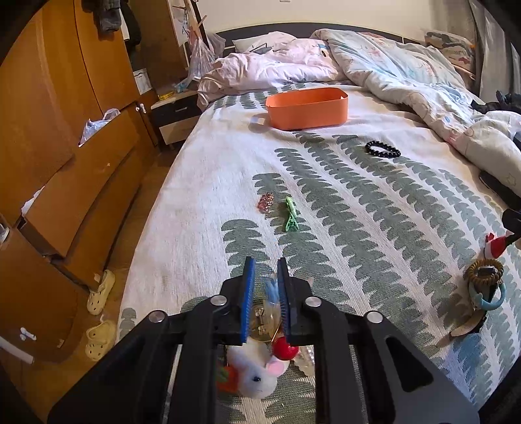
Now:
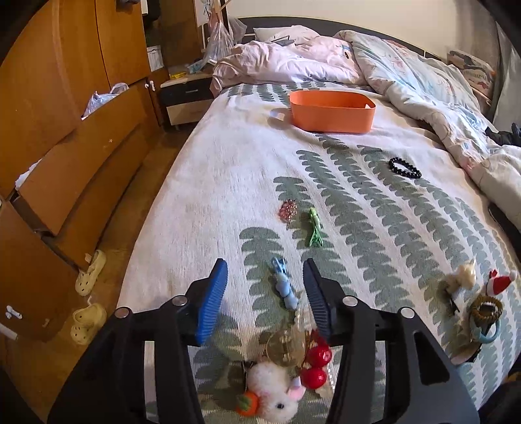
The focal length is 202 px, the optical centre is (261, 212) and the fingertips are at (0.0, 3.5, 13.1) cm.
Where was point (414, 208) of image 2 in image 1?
[393, 184]
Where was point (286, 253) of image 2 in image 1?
[264, 239]
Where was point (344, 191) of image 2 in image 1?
[319, 179]
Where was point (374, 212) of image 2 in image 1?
[350, 193]
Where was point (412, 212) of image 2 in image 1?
[390, 188]
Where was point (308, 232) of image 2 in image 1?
[285, 219]
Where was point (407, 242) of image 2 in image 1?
[386, 217]
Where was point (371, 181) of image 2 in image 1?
[348, 166]
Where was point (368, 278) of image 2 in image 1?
[347, 254]
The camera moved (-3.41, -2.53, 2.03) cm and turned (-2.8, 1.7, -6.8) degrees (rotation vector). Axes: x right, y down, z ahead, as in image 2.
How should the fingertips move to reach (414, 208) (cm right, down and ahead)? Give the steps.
Same point in image 1: (393, 184)
Lens distortion: too large to triangulate
Depth ~ 23.6 cm
Right of the camera ~ 22.7 cm
Down from the camera ~ -0.6 cm
Offset = (right, down, depth) - fingertips = (22.7, -0.6, 23.6) - (0.0, 3.5, 13.1) = (22.7, -4.1, 10.5) cm
Would closing now pinch that exact spot? no
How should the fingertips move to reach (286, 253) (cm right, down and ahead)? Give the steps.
Same point in image 1: (264, 239)
Lens distortion: small
With the camera's turn undone = (264, 239) rotated by (2.8, -1.7, 6.8) degrees = (255, 229)
Shift in x = 255 - 286 = -31 px
Pixels from centre = 255 - 261 = -6 px
Depth = (focal length * move right - pixels from centre * move ahead) / shift = (202 * (-3.41) - (-6) * 2.03) / (-31) = (-688.82 - (-12.18)) / (-31) = -676.64 / (-31) = 21.8 cm
Right of the camera = (x - centre x) * depth / focal length = (286 - 261) * 21.8 / 202 = 2.7 cm
Down from the camera = (y - centre y) * depth / focal length = (253 - 212) * 21.8 / 202 = 4.4 cm
Offset = (right, down, depth) - fingertips = (2.7, 4.4, 21.8) - (0.0, 3.5, 13.1) = (2.7, 0.9, 8.7) cm
Would closing now pinch that exact spot? no
